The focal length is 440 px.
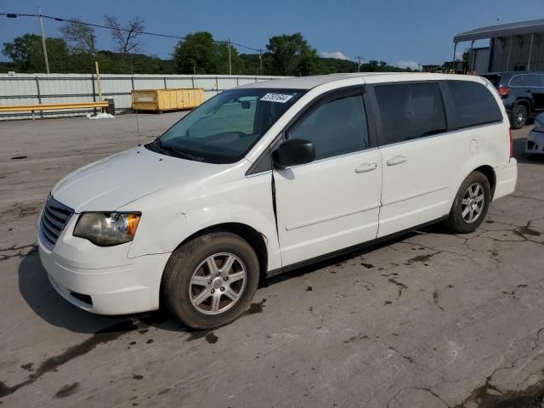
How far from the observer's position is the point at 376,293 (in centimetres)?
372

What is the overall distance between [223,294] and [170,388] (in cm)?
77

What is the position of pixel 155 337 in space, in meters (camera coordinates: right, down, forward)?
(-0.83, 0.95, 3.14)

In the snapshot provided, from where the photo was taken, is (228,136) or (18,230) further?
(18,230)

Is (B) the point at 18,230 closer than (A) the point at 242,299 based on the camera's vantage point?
No

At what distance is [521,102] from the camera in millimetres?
13570

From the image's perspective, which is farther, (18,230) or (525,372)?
(18,230)

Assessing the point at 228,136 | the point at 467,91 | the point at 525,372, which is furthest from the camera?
the point at 467,91

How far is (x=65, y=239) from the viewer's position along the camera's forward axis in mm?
2939

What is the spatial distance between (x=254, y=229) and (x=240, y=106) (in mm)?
1468

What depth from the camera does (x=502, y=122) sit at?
504 cm

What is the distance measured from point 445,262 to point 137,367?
301 cm

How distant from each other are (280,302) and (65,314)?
168 cm

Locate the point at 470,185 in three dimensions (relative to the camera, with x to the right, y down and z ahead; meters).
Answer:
(2.13, -0.20, 4.77)

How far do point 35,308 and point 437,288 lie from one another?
3.33 metres

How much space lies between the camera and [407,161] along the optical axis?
4.07 meters

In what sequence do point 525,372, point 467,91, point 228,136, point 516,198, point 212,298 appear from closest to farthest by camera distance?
point 525,372
point 212,298
point 228,136
point 467,91
point 516,198

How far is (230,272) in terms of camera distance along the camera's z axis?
10.7 ft

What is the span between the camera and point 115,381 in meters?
2.69

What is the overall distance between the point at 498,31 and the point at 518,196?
17407 mm

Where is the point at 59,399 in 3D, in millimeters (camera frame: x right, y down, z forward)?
(-1221, 1124, 2545)

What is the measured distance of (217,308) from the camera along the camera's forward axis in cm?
321

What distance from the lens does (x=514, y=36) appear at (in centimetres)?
2169
